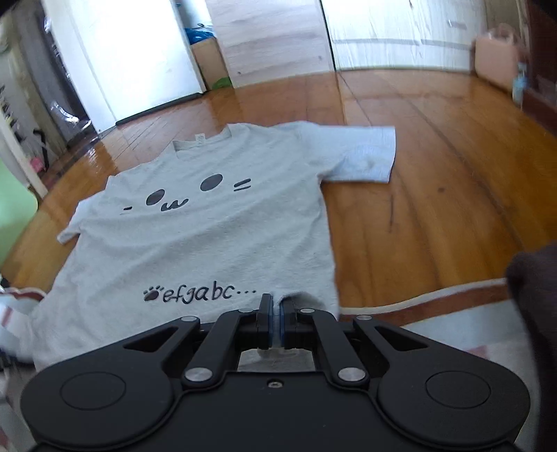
Input: Is the spot at 225,357 less than 100 mm away from where the picture was taken? Write 1 for yes and 0 for no.
Output: 1
Input: Okay, the spot at 160,321 versus the spot at 135,220: which one's closer to the camera? Answer in a sentence.
Output: Of the spot at 160,321 and the spot at 135,220, the one in front from the camera's view is the spot at 160,321.
Input: which is deeper the spot at 427,93 or the spot at 426,112
Answer in a sentence.
Output: Comparing the spot at 426,112 and the spot at 427,93, the more distant object is the spot at 427,93.
Input: What is the distance between the camera and the spot at 391,186? Answer in a sentence.
Output: Looking through the camera, the spot at 391,186 is about 316 mm away.
Input: Give me the depth of the spot at 335,236. Answer in a sentence.
Output: The z-distance from the camera to the spot at 335,236 is 279 mm.
Input: Now find how far the spot at 135,220 is from the spot at 335,236. Answer in a sentence.
Output: As the crow flies, the spot at 335,236 to the spot at 135,220 is 333 mm.
